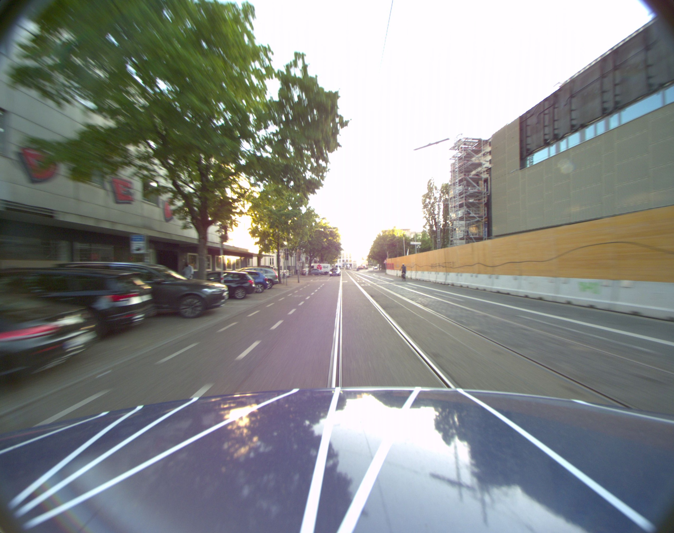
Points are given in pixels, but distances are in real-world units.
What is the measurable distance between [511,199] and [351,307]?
31.1 meters

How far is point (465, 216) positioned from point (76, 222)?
3776 cm

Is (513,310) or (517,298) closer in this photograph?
(513,310)

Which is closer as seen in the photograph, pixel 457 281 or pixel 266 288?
pixel 266 288

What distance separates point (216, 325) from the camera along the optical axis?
7.48 metres

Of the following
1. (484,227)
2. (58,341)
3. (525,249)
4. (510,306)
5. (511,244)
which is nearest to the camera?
(58,341)

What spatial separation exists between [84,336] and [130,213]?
10.8 m

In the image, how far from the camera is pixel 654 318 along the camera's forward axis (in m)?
6.47

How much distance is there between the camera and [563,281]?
9321 millimetres

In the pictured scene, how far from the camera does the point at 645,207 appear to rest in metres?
18.1

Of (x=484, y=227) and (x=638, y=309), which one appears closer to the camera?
(x=638, y=309)

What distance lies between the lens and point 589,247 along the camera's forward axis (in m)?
8.23

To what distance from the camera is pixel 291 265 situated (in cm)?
4931

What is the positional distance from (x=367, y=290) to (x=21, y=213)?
15073mm

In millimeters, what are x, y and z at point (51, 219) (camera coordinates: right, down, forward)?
(-9072, -1560, 7478)

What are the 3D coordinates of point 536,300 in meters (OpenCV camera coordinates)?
(8.71, 1.40, 10.42)

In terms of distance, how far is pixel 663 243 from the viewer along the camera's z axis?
634cm

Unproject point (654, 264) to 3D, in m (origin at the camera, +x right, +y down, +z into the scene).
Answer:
(8.74, -0.13, 6.54)

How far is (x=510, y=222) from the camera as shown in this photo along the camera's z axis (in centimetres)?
3006

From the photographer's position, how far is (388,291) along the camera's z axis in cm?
1564

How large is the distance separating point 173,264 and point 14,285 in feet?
38.0

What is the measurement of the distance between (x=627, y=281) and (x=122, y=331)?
13.8 meters

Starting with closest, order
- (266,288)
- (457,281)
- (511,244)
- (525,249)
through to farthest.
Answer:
(525,249) < (511,244) < (266,288) < (457,281)
